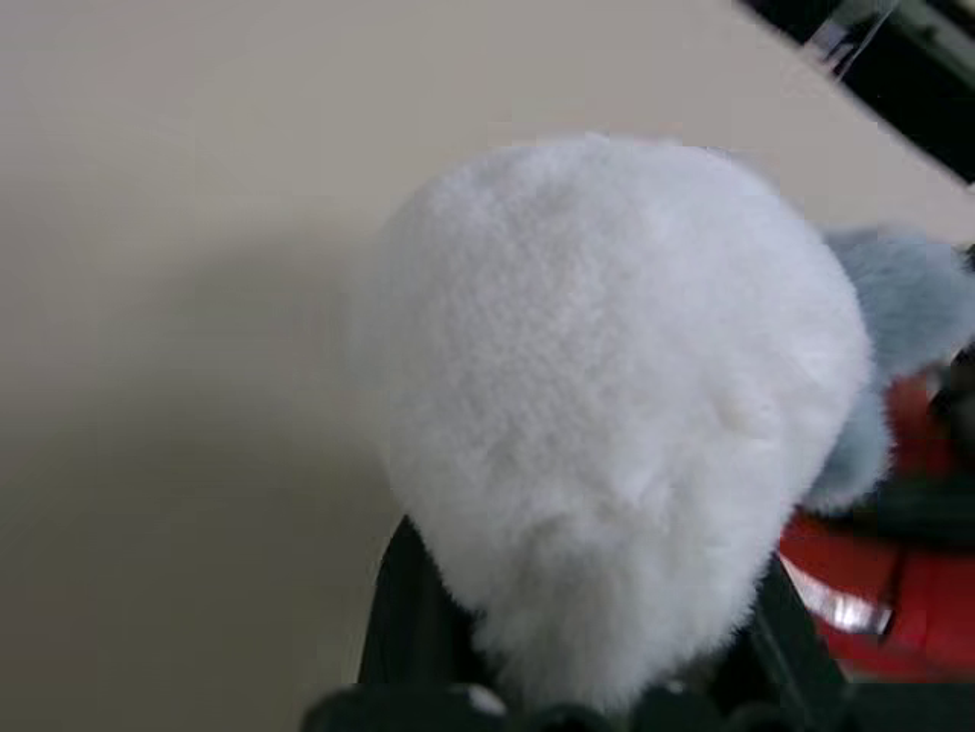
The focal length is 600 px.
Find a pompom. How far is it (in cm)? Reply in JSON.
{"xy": [611, 395], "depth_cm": 5.7}
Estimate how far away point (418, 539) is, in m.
0.069
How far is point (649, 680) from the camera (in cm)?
5.6
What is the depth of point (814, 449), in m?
0.062
